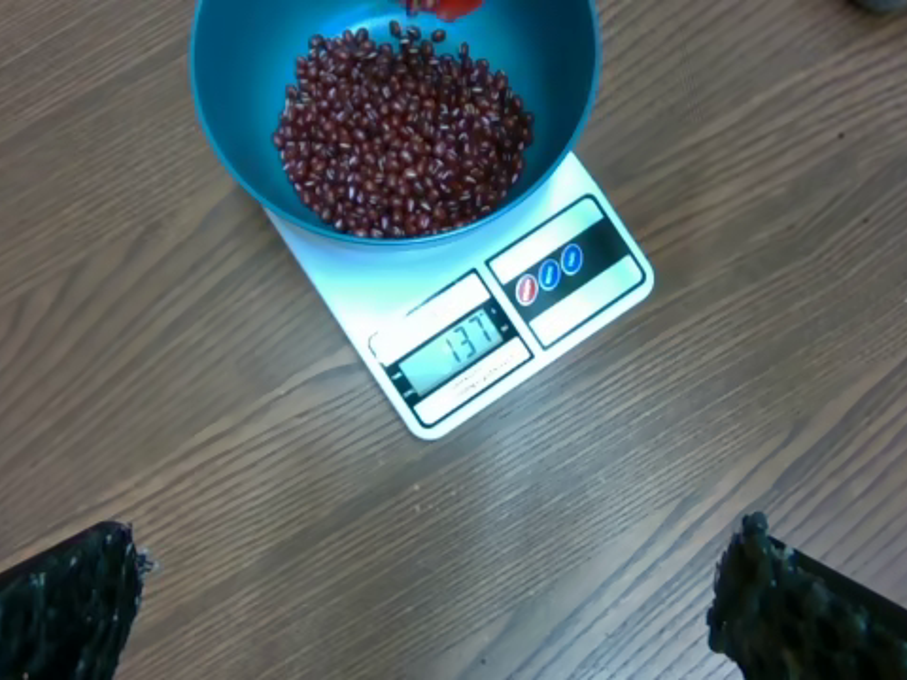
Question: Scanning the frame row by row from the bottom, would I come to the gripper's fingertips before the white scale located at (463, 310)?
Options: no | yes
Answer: yes

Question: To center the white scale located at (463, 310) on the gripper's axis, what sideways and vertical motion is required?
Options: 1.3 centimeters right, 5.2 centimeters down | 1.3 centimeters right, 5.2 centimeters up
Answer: 1.3 centimeters right, 5.2 centimeters down

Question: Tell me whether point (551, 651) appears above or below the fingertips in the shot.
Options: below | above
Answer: below

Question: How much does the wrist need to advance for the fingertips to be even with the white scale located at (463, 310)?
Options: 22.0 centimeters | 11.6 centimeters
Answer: 22.0 centimeters

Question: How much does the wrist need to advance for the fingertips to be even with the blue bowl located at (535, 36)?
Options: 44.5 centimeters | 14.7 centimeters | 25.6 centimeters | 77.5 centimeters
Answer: 25.6 centimeters

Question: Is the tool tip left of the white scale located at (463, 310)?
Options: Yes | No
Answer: Yes

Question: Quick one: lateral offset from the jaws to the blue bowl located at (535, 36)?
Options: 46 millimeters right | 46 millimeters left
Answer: 46 millimeters right

